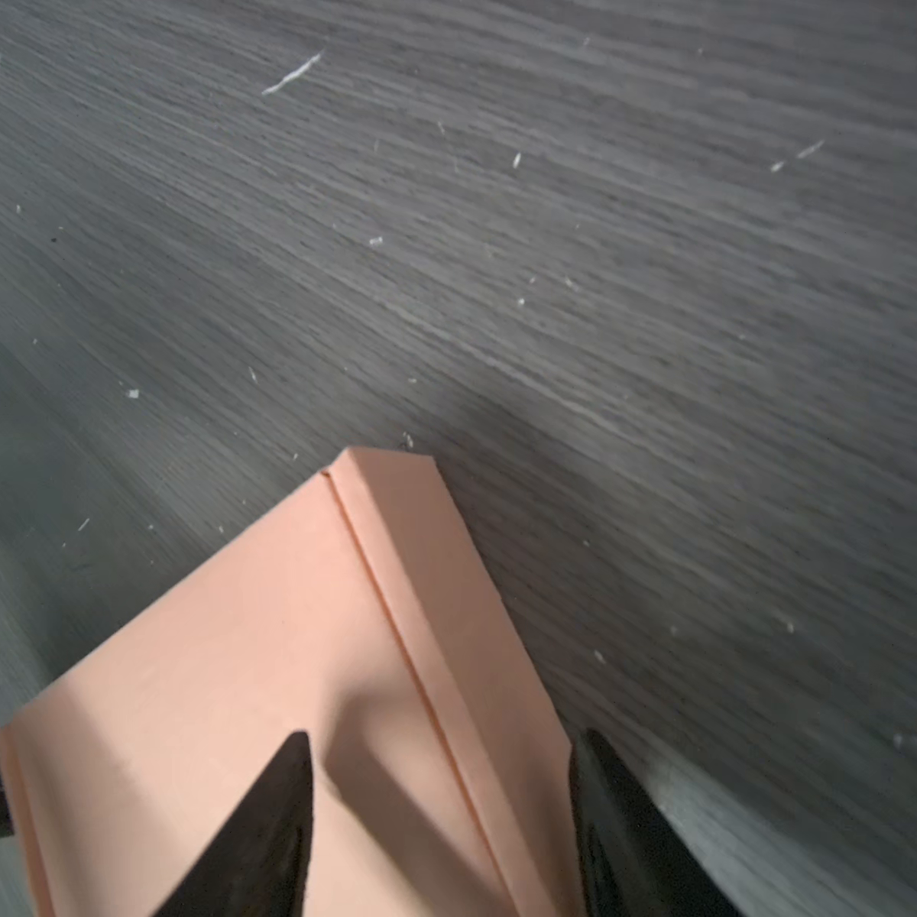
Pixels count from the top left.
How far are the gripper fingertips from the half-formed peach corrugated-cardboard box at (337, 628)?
2.9 centimetres
